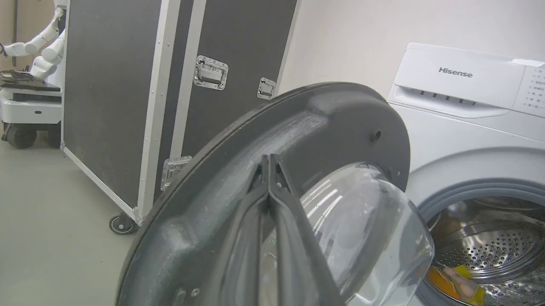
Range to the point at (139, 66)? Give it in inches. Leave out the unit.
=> 26.2
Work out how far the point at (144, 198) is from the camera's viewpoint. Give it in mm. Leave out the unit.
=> 731
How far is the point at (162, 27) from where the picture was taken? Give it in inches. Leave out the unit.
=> 23.4
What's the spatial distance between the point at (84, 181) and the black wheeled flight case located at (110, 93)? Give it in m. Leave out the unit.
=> 0.749
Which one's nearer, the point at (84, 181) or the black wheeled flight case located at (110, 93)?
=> black wheeled flight case located at (110, 93)
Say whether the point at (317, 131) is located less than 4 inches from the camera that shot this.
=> No
